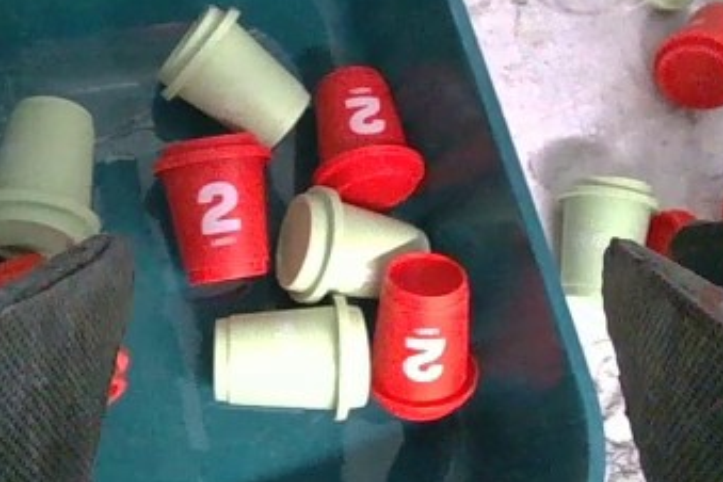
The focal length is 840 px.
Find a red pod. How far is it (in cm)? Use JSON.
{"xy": [210, 173], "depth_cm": 24.5}
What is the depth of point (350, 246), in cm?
24.8
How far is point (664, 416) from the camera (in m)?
0.118
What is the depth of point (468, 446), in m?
0.266
